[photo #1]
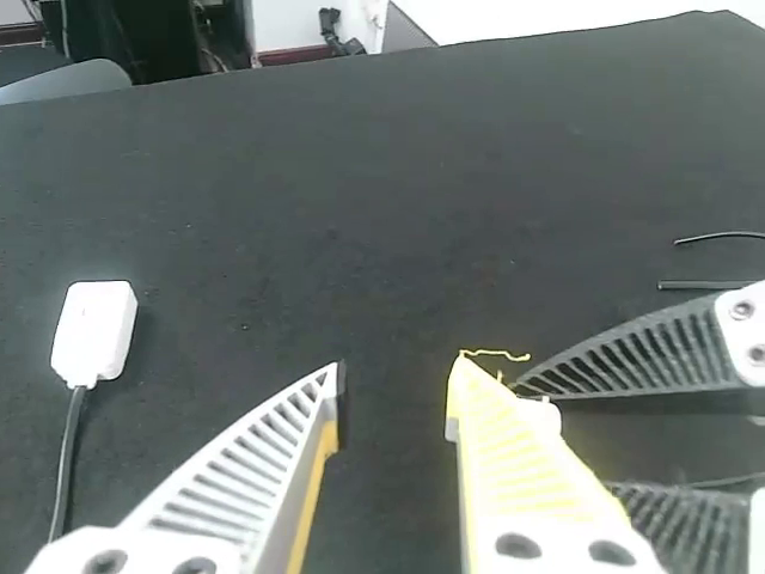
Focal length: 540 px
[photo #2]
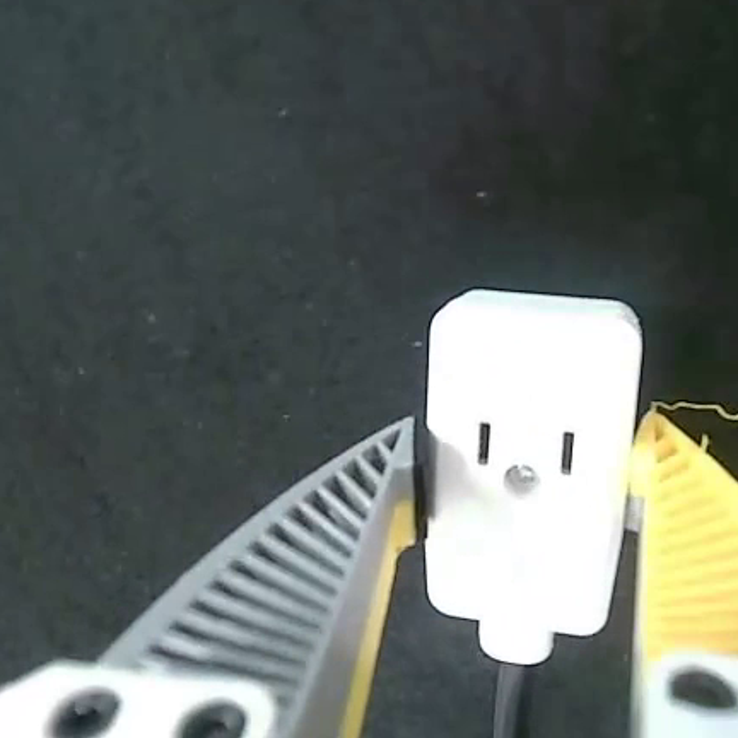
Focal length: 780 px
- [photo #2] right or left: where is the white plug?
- right
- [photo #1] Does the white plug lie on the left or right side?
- left
